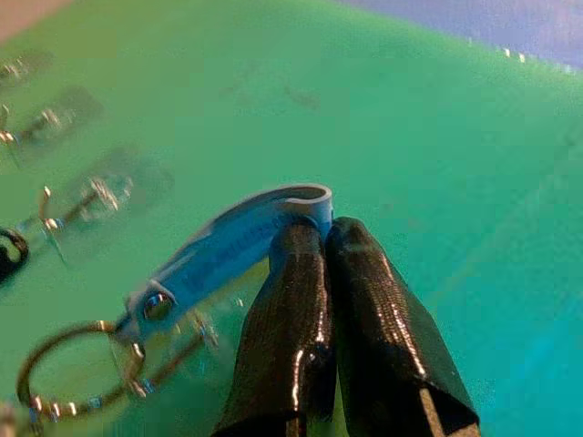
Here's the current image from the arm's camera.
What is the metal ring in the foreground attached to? The end of the blue strap
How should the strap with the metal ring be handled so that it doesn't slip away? Keep a firm grip on the strap's looped end and let the ring hang freely.
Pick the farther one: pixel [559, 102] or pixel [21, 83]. I'd go with pixel [21, 83].
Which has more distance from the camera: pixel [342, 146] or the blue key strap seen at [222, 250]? Pixel [342, 146] lies farther out.
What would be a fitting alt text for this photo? A gripper with black-covered fingertips holds a blue strap with a metal ring over a green surface.
